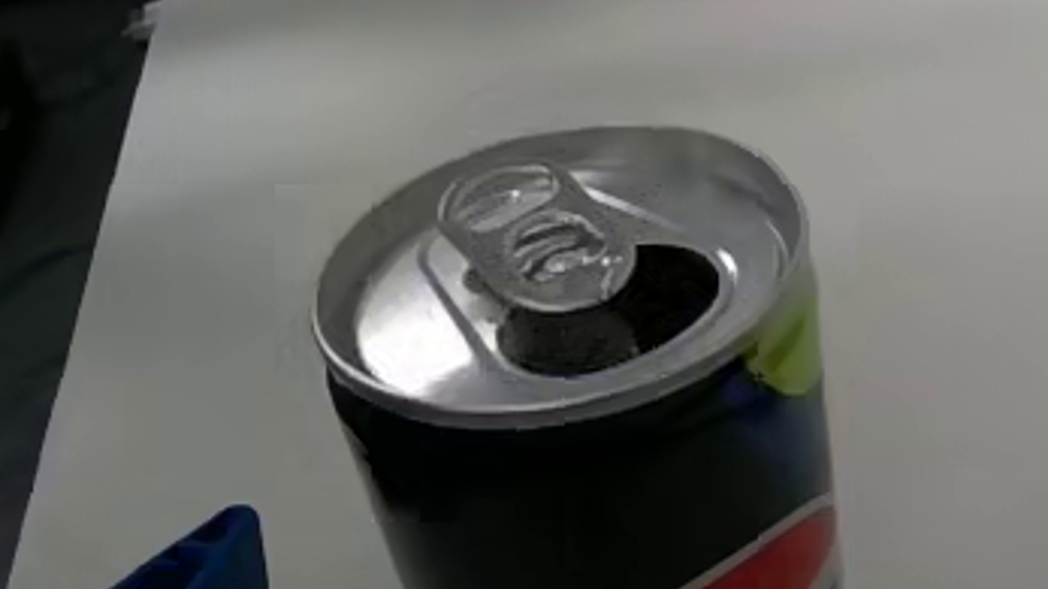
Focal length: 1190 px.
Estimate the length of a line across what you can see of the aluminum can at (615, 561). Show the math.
True size ≈ 4.9 cm
Endpoints: (401, 588), (839, 534)
Size in pixels = √((839 - 401)² + (588 - 534)²) = 441 px
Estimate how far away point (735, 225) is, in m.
0.124
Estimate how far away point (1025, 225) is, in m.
0.301
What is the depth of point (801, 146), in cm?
34.9
